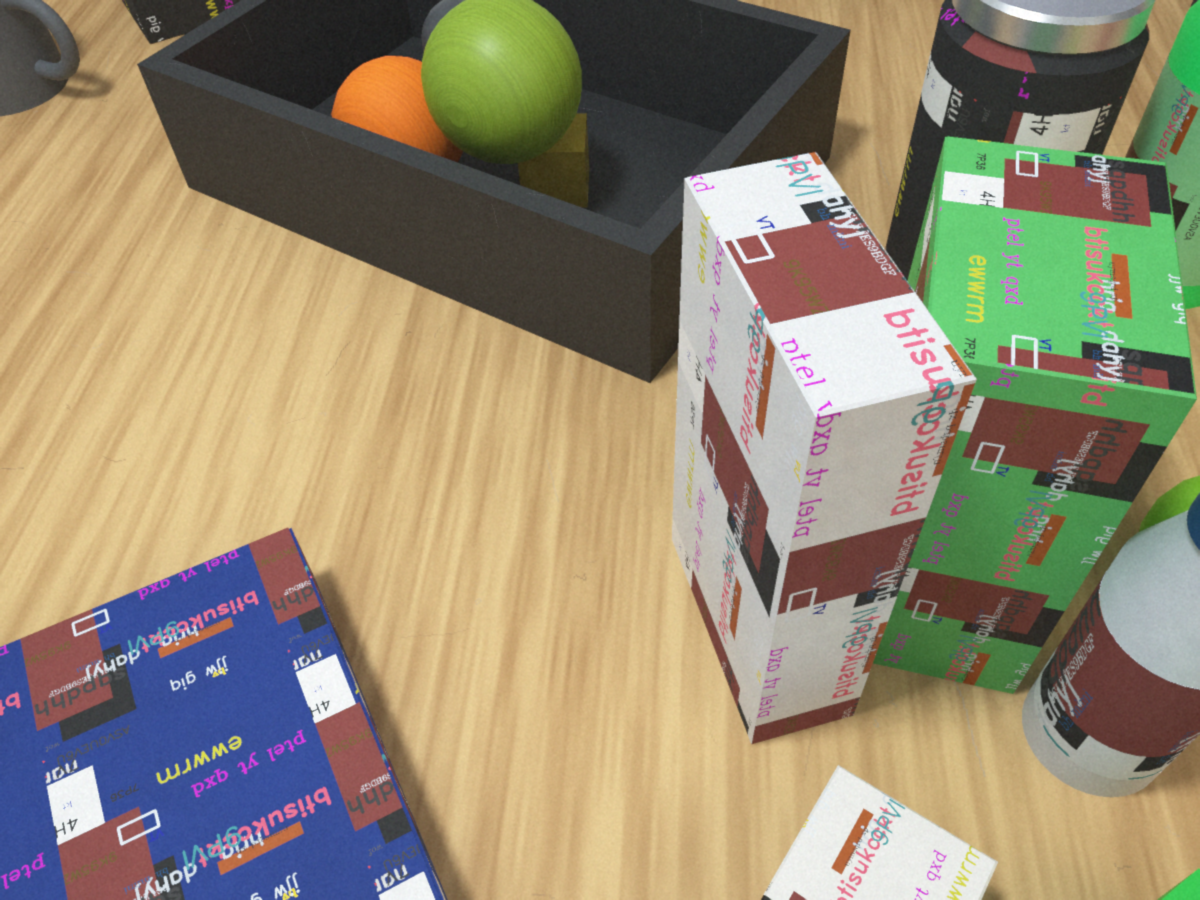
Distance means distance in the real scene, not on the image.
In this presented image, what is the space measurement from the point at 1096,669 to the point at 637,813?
5.94 inches

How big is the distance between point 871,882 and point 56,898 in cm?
23.5

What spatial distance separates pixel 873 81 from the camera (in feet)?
2.021

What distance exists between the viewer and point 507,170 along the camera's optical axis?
56.6 centimetres

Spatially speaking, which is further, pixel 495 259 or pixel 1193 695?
pixel 495 259

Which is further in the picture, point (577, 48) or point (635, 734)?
point (577, 48)

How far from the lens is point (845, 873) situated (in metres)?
0.288

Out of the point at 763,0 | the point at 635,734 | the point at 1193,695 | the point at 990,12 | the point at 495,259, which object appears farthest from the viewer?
the point at 763,0

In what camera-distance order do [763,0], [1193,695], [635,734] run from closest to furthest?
[1193,695]
[635,734]
[763,0]

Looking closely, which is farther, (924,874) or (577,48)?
(577,48)

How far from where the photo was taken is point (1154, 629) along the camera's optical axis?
272 mm

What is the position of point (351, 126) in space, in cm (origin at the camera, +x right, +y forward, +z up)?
(-11.5, 47.1, 15.0)

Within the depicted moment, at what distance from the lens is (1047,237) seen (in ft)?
0.914

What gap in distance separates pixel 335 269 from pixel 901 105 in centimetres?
34.1

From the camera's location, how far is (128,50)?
0.670 metres

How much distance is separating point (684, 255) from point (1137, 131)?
285mm

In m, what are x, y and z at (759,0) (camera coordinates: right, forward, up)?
(0.107, 0.683, 0.302)

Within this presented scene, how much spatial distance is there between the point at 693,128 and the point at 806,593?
38.0 centimetres

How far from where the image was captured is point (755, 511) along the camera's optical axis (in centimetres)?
28.2

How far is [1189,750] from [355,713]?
0.281 meters

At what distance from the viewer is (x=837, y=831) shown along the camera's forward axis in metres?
0.296

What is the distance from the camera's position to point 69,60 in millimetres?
602

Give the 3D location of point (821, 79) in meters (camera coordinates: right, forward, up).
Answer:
(0.109, 0.502, 0.183)
